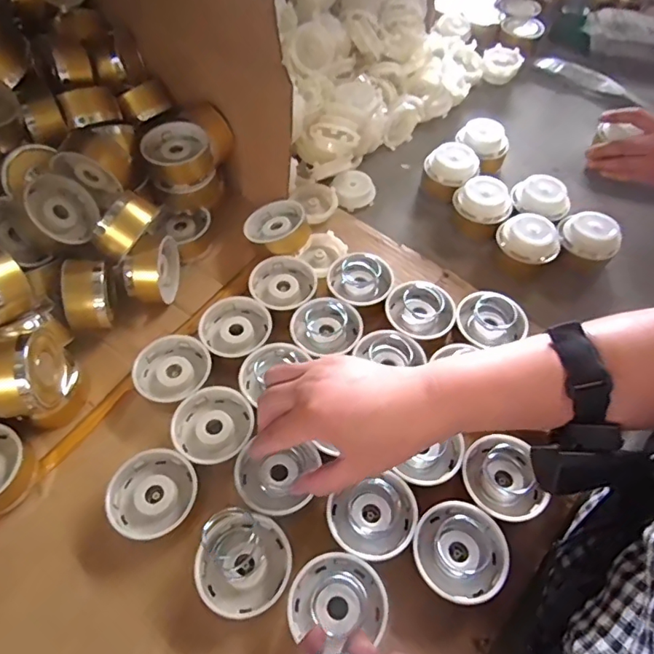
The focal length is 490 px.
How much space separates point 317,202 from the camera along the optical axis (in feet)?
1.881

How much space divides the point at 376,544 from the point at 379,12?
62.6 centimetres

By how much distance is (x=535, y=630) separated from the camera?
338 millimetres

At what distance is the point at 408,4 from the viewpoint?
0.633 m

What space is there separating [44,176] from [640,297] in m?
0.621

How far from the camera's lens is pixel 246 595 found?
347mm

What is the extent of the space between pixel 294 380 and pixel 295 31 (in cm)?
45.4

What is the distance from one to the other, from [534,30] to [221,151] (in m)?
0.501

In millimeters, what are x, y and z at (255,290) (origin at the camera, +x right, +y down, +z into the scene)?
(-71, -36, 494)

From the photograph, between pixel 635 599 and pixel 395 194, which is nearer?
pixel 635 599

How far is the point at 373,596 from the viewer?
1.146ft

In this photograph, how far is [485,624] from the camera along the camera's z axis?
345 millimetres

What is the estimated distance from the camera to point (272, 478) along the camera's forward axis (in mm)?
387

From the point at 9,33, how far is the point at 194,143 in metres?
0.225

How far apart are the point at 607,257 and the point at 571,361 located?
25.3cm

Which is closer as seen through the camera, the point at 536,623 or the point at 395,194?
the point at 536,623

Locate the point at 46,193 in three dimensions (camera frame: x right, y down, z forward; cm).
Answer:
(-25.4, -12.1, 44.4)

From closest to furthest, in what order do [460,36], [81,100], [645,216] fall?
[81,100]
[645,216]
[460,36]

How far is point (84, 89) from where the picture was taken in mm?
496

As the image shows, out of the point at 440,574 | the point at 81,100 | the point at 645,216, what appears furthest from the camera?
the point at 645,216

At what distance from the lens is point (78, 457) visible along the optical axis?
1.374 ft

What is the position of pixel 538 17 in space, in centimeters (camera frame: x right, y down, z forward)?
(30.8, -45.0, 71.6)

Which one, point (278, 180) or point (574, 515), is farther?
point (278, 180)
